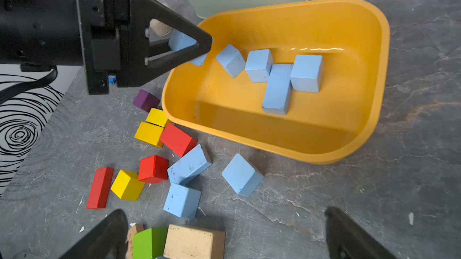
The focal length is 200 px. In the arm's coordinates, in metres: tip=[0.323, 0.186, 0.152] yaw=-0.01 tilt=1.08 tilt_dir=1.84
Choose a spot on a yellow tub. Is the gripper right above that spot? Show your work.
Yellow tub: pixel (350, 24)
Spot straight below the gripper: (291, 228)
Error right in the picture ≈ 0.100 m
Error up in the picture ≈ 0.176 m
Picture right, in the arm's axes = (cos(yaw), sin(yaw)) = (cos(-0.01), sin(-0.01)) = (1.000, -0.010)
Picture up, in the arm's axes = (-sin(yaw), cos(yaw)) = (0.010, 1.000)
Move = error right × picture right + error up × picture up = 0.100 × (1.000, -0.010) + 0.176 × (0.010, 1.000) = (0.102, 0.175) m
Target = tip + move = (0.323, 0.186) + (0.102, 0.175) = (0.425, 0.361) m
Distance to move = √(0.102² + 0.175²) = 0.203 m
Lined up (within 0.02 m)? 0.203 ≥ 0.02, so no
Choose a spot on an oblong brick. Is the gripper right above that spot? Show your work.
Oblong brick: pixel (277, 88)
Spot straight below the gripper: (291, 228)
Error right in the picture ≈ 0.011 m (measured in the arm's xy plane; from this camera angle, the point appears left of the landing spot)
Error up in the picture ≈ 0.140 m
Picture right, in the arm's axes = (cos(yaw), sin(yaw)) = (cos(-0.01), sin(-0.01)) = (1.000, -0.010)
Picture up, in the arm's axes = (-sin(yaw), cos(yaw)) = (0.010, 1.000)
Move = error right × picture right + error up × picture up = 0.011 × (1.000, -0.010) + 0.140 × (0.010, 1.000) = (0.012, 0.140) m
Target = tip + move = (0.323, 0.186) + (0.012, 0.140) = (0.335, 0.326) m
Distance to move = √(0.012² + 0.140²) = 0.141 m
Lined up (within 0.02 m)? 0.141 ≥ 0.02, so no
